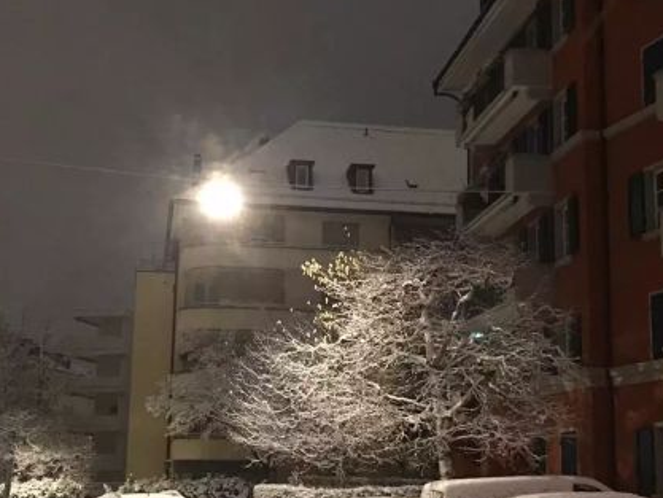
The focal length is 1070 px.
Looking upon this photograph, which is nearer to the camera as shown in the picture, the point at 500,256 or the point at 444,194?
the point at 500,256

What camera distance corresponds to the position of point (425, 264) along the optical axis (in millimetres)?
29148

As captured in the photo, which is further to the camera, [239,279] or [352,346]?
[239,279]

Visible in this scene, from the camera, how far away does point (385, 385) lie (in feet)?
96.1

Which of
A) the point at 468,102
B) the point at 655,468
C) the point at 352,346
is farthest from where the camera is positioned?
the point at 468,102

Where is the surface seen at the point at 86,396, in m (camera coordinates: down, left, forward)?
(10.39, 17.16, 75.30)

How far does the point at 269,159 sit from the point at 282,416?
22008 millimetres

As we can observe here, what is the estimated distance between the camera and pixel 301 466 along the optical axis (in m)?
38.9

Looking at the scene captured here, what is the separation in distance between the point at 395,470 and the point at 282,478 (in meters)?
7.87

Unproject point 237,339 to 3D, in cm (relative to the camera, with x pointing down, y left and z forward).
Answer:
(400, 412, 4720)

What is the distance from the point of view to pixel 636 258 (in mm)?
26641

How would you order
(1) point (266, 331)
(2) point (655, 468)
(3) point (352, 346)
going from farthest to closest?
(1) point (266, 331)
(3) point (352, 346)
(2) point (655, 468)

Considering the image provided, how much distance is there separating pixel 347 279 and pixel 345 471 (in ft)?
30.4

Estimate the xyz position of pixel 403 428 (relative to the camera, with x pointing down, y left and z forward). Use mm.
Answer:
(5052, -2018, 29915)

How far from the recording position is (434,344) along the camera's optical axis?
28.3 meters

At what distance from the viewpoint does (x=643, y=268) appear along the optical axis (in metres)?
26.3

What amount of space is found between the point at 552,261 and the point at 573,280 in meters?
1.80

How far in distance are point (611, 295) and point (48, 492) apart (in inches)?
824

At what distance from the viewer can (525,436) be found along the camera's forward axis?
92.2 ft

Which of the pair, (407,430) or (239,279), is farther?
(239,279)

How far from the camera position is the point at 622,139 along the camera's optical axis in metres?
27.8

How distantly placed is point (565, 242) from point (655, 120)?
4.87m

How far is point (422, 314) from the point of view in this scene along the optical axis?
2877 centimetres
